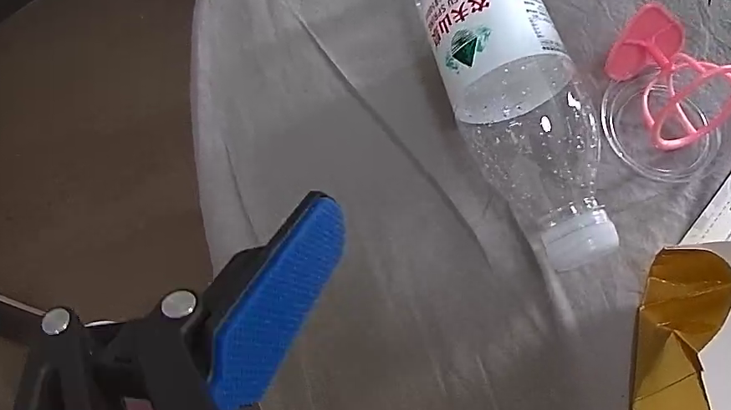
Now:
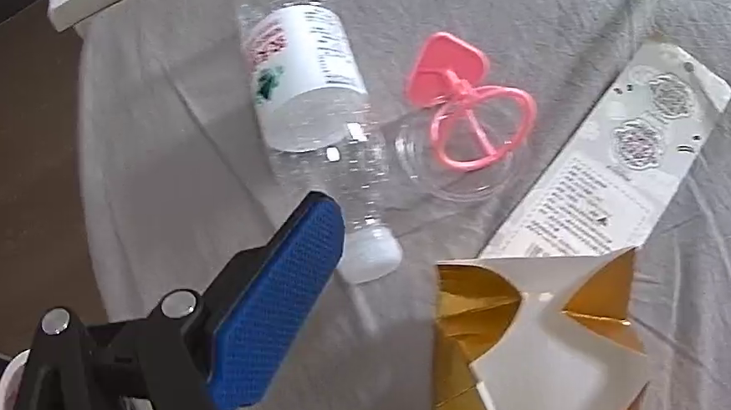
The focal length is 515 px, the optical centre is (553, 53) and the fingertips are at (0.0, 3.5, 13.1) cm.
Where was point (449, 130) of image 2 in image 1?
[656, 106]
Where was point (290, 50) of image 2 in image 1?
[496, 11]
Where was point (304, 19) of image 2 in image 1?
out of view
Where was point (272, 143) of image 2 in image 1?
[463, 112]
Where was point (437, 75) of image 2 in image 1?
[639, 48]
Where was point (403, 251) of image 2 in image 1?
[618, 234]
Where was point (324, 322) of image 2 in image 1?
[512, 313]
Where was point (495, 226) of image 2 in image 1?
[699, 209]
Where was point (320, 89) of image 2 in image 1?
[537, 56]
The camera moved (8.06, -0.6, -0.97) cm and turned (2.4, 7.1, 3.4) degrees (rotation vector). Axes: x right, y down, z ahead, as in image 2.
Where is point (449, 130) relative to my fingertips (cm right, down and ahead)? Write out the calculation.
Same point in image 1: (656, 106)
Lens distortion: small
Corrected for the turn = (656, 106) rotated by (-2.4, -7.1, -3.4) degrees = (595, 123)
Shift in x = 595 - 449 = 146 px
Pixels from centre = 595 - 553 = 42 px
Depth = (focal length * move right - pixels from centre * move ahead) / shift = (515 * 8.06 - 42 * (-0.97)) / 146 = (4150.9 - (-40.74)) / 146 = 4191.64 / 146 = 28.7 cm
Right of the camera ~ -5.9 cm
Down from the camera ~ 4.4 cm
Offset = (right, down, depth) - fingertips = (-5.9, 4.4, 28.7) - (0.0, 3.5, 13.1) = (-5.9, 0.9, 15.6) cm
If I closed now, would that point be between the fingertips? no
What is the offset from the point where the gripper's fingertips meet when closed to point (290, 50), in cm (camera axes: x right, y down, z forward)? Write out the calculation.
Same point in image 1: (496, 11)
Lens distortion: too large to triangulate
Estimated depth ~ 24.5 cm
Right of the camera ~ -13.8 cm
Down from the camera ~ -0.1 cm
Offset = (right, down, depth) - fingertips = (-13.8, -0.1, 24.5) - (0.0, 3.5, 13.1) = (-13.8, -3.6, 11.4) cm
If I closed now, would that point be between the fingertips? no
